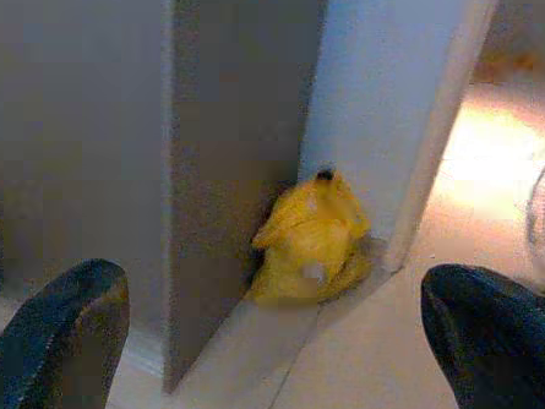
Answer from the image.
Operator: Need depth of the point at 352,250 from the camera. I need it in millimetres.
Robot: The point at 352,250 appears at a camera distance of 1054 mm.
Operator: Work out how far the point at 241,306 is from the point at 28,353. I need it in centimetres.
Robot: The point at 241,306 and the point at 28,353 sit about 101.6 cm from each other.
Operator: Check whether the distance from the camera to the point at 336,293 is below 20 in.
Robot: no
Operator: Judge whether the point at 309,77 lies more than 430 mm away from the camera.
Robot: yes
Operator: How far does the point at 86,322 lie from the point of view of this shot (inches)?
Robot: The camera sees the point at 86,322 at a depth of 2.8 in.
